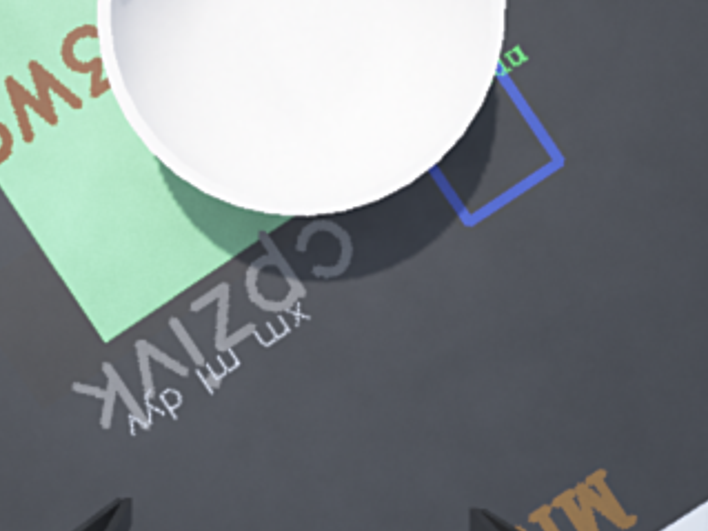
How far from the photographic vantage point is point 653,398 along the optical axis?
19.0cm

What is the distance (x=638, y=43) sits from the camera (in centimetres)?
18.7

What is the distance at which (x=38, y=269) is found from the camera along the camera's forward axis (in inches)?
6.45

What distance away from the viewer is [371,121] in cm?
17.1

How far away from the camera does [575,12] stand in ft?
0.605

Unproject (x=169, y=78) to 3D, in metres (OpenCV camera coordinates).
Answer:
(-0.051, -0.051, 0.158)

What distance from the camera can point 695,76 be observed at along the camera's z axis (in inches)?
7.46

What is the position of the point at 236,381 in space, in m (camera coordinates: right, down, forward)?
(-0.035, 0.033, 0.173)

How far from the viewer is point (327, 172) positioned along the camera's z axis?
16.3cm

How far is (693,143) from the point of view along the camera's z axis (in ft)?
0.623

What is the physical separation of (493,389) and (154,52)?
5.26 inches
